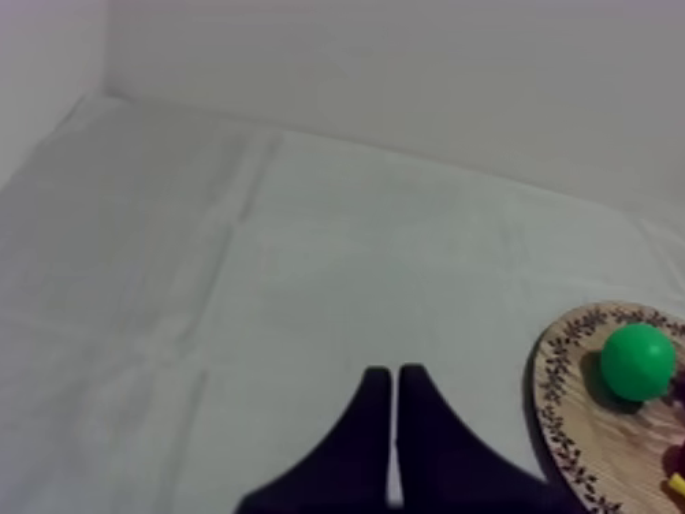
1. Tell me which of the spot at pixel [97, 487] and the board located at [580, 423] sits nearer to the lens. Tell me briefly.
The spot at pixel [97, 487] is closer to the camera.
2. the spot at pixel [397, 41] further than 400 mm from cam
Yes.
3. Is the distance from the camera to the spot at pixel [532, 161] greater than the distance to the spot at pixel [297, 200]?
Yes.
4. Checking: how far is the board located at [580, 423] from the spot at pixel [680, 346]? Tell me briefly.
That's roughly 202 mm.
